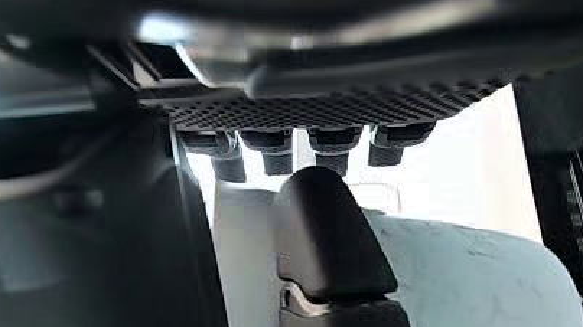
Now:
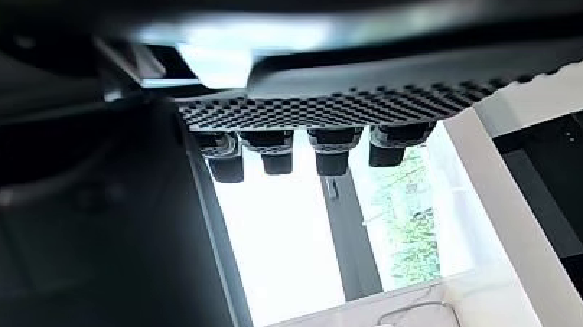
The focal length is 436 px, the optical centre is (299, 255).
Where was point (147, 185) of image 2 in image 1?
on the gripper
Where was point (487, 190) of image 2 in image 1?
hidden
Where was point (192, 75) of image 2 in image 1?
on the gripper
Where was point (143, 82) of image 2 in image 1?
on the gripper
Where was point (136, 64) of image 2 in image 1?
on the gripper
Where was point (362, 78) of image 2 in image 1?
on the gripper
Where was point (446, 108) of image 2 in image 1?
on the gripper
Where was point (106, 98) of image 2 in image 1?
on the gripper
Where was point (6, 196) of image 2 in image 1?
on the gripper
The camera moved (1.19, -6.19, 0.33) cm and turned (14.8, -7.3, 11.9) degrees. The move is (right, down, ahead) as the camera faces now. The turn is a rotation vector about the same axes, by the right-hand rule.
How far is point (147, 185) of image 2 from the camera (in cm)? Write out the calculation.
In image 1: it moves with the camera, so can't triangulate
Estimated depth ≈ 5.2 cm
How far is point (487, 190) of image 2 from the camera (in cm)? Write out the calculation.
In image 1: hidden, so can't triangulate
Estimated depth ≈ 45.6 cm
